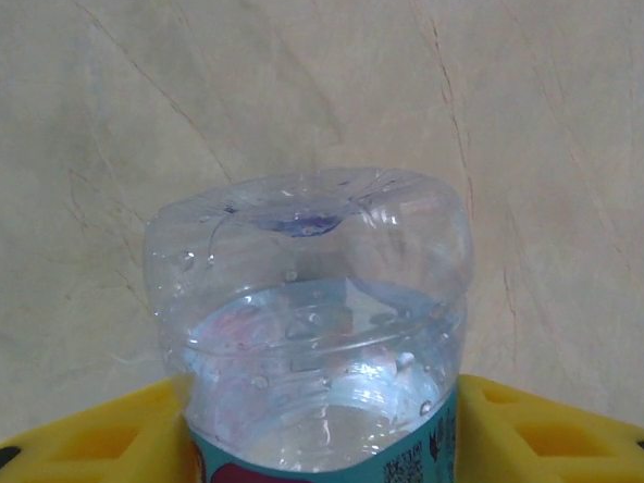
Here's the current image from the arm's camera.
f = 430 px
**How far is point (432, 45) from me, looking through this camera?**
145 mm

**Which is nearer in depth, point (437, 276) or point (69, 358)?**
point (69, 358)

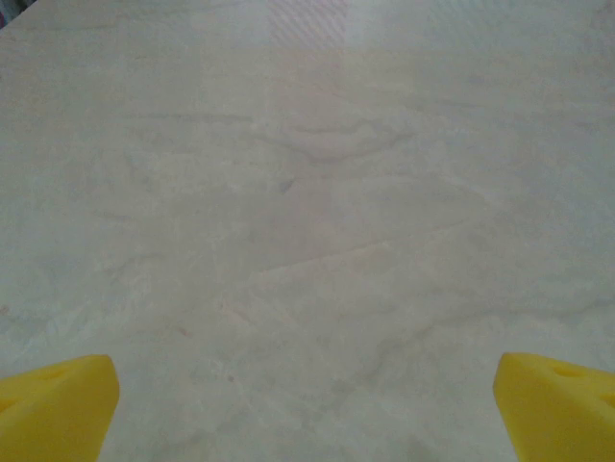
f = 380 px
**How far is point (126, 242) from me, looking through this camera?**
174 mm

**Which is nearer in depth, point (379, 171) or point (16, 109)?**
point (379, 171)

